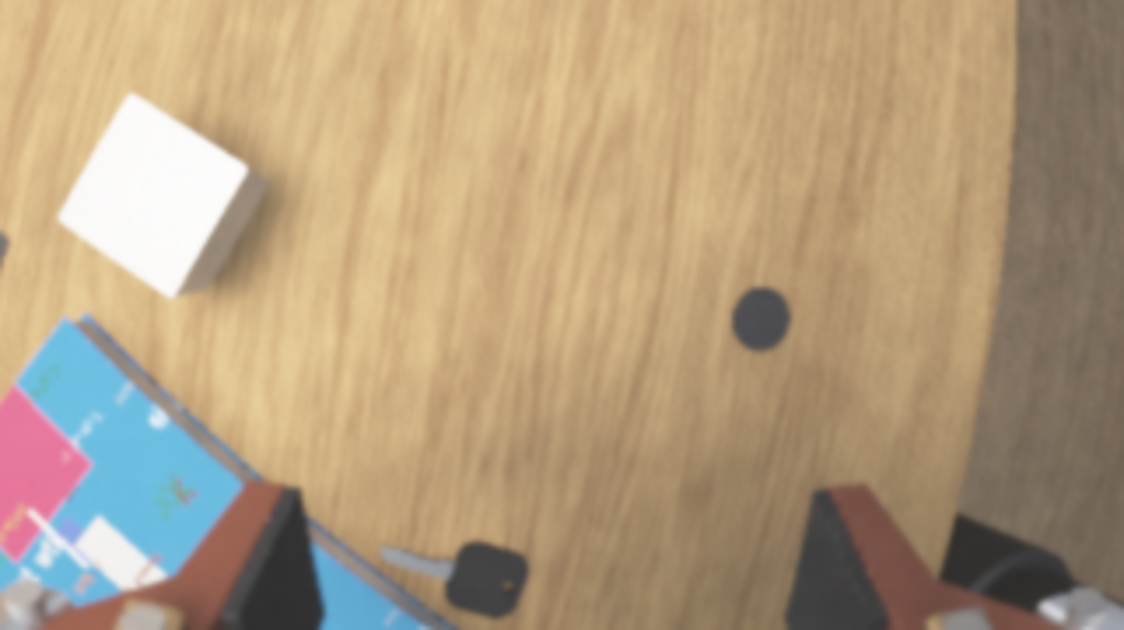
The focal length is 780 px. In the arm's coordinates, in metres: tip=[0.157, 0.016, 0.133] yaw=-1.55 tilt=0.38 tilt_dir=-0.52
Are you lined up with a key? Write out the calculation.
Key: pixel (474, 575)
Spot straight below the gripper: (461, 381)
Error right in the image ≈ 0.004 m
Error up in the image ≈ -0.065 m
Image right, in the arm's axes = (cos(yaw), sin(yaw)) = (cos(-1.55), sin(-1.55)) = (0.021, -1.000)
Image up, in the arm's axes = (-sin(yaw), cos(yaw)) = (1.000, 0.021)
Move = error right · image right + error up · image up = 0.004 · (0.021, -1.000) + (-0.065) · (1.000, 0.021) = (-0.065, -0.005) m
Target = tip + move = (0.157, 0.016) + (-0.065, -0.005) = (0.092, 0.011) m
Length of the move = √((-0.065)² + (-0.005)²) = 0.065 m
Lined up (within 0.02 m)? 0.065 ≥ 0.02, so no
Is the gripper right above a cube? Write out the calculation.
Cube: pixel (162, 201)
Spot straight below the gripper: (461, 381)
Error right in the image ≈ -0.082 m
Error up in the image ≈ 0.053 m
Image right, in the arm's axes = (cos(yaw), sin(yaw)) = (cos(-1.55), sin(-1.55)) = (0.021, -1.000)
Image up, in the arm's axes = (-sin(yaw), cos(yaw)) = (1.000, 0.021)
Move = error right · image right + error up · image up = -0.082 · (0.021, -1.000) + 0.053 · (1.000, 0.021) = (0.051, 0.083) m
Target = tip + move = (0.157, 0.016) + (0.051, 0.083) = (0.208, 0.099) m
Length of the move = √(0.051² + 0.083²) = 0.097 m
Lined up (within 0.02 m)? 0.097 ≥ 0.02, so no
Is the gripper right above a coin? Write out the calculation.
Coin: pixel (761, 320)
Spot straight below the gripper: (461, 381)
Error right in the image ≈ 0.100 m
Error up in the image ≈ 0.017 m
Image right, in the arm's axes = (cos(yaw), sin(yaw)) = (cos(-1.55), sin(-1.55)) = (0.021, -1.000)
Image up, in the arm's axes = (-sin(yaw), cos(yaw)) = (1.000, 0.021)
Move = error right · image right + error up · image up = 0.100 · (0.021, -1.000) + 0.017 · (1.000, 0.021) = (0.019, -0.100) m
Target = tip + move = (0.157, 0.016) + (0.019, -0.100) = (0.176, -0.084) m
Length of the move = √(0.019² + (-0.100)²) = 0.102 m
Lined up (within 0.02 m)? 0.102 ≥ 0.02, so no
